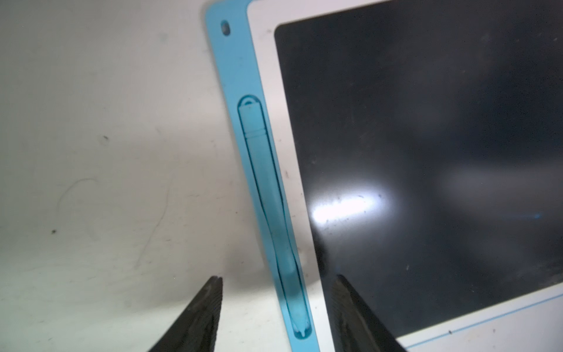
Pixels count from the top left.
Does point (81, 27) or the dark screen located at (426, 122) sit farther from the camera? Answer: the dark screen located at (426, 122)
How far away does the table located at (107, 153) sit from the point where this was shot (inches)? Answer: 3.3 inches
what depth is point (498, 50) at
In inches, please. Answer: 3.6 inches
